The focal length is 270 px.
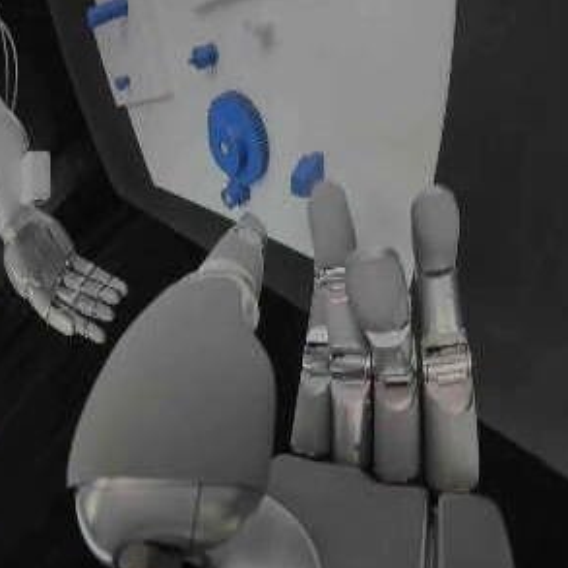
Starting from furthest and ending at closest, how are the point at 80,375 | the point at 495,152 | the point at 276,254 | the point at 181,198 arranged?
the point at 80,375 > the point at 181,198 > the point at 276,254 > the point at 495,152

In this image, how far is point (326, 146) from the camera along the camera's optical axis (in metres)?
0.16

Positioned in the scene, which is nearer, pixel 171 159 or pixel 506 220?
pixel 506 220

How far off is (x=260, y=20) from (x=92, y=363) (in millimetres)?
1009

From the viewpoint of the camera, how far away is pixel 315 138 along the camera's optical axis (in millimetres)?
158

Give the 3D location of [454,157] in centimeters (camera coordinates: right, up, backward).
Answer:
(8.9, 5.5, -11.4)

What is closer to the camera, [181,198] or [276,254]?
[276,254]

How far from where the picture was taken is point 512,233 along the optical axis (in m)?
0.11

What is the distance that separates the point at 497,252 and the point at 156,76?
0.30m

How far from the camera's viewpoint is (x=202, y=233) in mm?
361

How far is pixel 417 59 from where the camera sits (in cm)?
9.5

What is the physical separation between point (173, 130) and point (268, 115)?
146 mm

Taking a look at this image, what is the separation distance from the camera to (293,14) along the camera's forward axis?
11.7 cm

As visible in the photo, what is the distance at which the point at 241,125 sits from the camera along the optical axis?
17.2 cm

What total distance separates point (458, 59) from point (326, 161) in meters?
0.09

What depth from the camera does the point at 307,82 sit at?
5.44 inches

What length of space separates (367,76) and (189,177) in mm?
236

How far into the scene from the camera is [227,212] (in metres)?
0.28

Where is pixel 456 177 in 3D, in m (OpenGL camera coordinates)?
(0.093, 0.048, -0.119)

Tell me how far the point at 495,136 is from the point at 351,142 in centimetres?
7.9

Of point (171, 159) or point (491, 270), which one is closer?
point (491, 270)

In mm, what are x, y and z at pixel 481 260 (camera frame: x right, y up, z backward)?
(119, 13, -130)

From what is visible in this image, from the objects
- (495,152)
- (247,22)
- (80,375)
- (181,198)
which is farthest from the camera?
(80,375)
